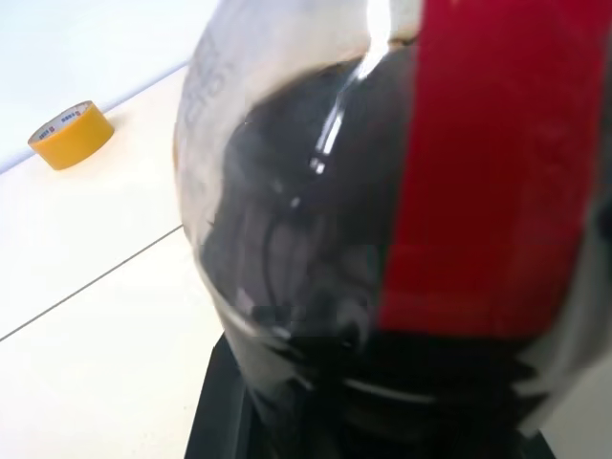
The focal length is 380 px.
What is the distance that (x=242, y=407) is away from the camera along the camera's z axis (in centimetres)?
7.7

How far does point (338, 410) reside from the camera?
0.081 m

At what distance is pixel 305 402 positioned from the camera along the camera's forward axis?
0.075 meters

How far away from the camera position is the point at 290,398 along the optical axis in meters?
0.078

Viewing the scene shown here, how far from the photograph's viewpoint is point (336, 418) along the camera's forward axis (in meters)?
0.080
